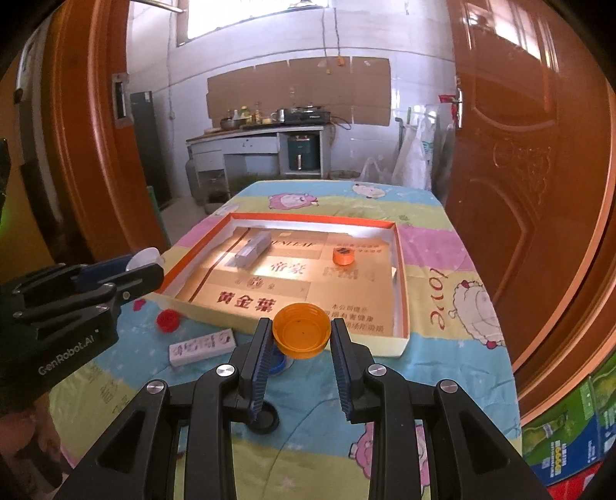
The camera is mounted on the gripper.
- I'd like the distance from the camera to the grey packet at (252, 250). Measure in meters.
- Estimated at 0.333 meters.
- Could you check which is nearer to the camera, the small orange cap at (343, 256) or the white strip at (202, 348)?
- Going with the white strip.
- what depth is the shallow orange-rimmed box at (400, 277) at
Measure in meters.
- 0.269 meters from the camera.
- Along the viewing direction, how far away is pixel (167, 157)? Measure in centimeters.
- Its depth is about 238.1 centimeters.
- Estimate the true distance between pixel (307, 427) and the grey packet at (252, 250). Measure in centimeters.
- About 24.2 centimeters.
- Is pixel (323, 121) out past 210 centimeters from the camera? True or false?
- False.
